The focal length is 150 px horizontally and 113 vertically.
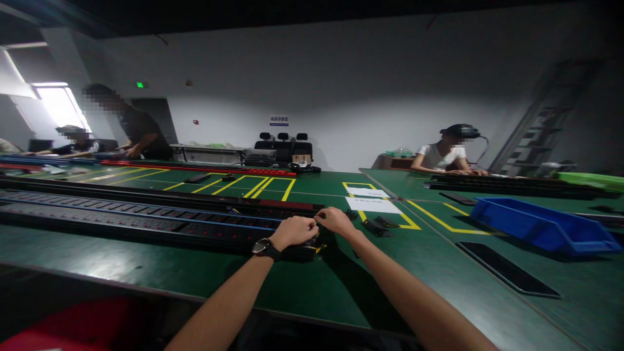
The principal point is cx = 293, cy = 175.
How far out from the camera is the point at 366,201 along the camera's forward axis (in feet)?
2.50

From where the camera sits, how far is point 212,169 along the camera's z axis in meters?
1.20

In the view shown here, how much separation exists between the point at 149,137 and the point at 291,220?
82.97 inches

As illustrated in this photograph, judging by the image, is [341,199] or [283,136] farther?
[283,136]

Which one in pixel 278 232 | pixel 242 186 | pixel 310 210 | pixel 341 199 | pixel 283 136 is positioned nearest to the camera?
pixel 278 232

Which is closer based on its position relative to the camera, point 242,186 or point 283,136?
point 242,186

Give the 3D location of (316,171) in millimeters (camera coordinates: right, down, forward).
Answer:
(197, -45, 1277)

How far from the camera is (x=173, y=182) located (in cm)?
95.5

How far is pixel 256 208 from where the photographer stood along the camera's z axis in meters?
0.56

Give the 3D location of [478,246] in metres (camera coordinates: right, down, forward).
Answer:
(0.572, 0.291, 0.467)

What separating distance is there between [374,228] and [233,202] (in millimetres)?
536

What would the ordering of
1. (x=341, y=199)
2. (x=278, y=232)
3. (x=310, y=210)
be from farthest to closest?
1. (x=341, y=199)
2. (x=310, y=210)
3. (x=278, y=232)

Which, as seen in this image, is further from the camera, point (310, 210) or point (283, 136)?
point (283, 136)

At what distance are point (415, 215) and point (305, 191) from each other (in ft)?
1.70

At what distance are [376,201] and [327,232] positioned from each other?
0.44 metres

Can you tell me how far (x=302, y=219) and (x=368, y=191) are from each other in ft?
2.07

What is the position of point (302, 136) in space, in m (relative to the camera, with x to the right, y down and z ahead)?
(0.199, -1.033, 3.026)

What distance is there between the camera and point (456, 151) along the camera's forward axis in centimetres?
151.7

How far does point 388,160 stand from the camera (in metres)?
2.99

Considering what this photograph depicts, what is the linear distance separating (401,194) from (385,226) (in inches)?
19.31

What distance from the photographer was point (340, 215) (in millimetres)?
452

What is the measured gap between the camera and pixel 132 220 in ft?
1.55

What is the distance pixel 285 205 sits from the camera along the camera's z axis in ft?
1.92
